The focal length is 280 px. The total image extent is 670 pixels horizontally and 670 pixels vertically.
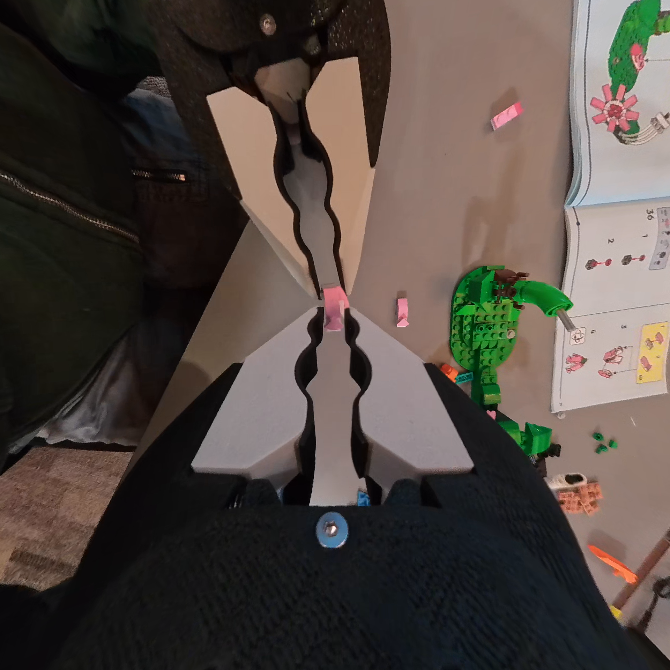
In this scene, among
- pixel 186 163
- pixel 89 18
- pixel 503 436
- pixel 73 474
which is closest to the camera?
pixel 503 436

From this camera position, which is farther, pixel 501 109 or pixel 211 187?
pixel 211 187

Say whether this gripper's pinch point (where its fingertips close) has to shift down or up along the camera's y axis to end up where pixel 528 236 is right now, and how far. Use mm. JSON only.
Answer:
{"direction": "up", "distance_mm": 72}

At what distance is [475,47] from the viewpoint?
21.0 centimetres

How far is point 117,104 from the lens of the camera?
0.845 ft

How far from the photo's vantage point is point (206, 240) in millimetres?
309

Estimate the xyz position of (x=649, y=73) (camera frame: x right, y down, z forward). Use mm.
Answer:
(253, -211, 226)

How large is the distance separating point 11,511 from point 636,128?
1.655 metres

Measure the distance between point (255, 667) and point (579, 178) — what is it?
12.98 inches

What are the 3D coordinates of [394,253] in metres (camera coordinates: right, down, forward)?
(0.049, -0.067, 0.233)

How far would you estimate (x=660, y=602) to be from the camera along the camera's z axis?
0.364m

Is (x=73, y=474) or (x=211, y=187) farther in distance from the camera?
(x=73, y=474)

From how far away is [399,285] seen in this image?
23.9 cm

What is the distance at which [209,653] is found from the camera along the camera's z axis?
0.038m

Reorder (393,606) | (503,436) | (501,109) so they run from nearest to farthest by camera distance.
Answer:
(393,606) → (503,436) → (501,109)

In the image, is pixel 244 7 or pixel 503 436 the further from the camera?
pixel 244 7

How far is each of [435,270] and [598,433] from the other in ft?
0.828

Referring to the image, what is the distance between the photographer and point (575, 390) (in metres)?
0.282

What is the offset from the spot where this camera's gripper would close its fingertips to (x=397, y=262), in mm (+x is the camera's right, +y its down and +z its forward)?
(52, -47, 82)

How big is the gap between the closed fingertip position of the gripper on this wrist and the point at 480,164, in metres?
0.187

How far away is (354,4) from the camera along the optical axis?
10.8 centimetres

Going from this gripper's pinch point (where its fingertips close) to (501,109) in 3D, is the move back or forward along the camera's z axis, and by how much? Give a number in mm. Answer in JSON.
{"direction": "forward", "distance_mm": 67}

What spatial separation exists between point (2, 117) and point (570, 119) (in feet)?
1.239

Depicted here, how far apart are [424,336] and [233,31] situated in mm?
221

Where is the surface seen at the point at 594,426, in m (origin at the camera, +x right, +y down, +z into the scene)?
(0.272, 0.096, 0.295)

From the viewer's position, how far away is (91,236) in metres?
0.195

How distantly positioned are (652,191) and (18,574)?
1.801 meters
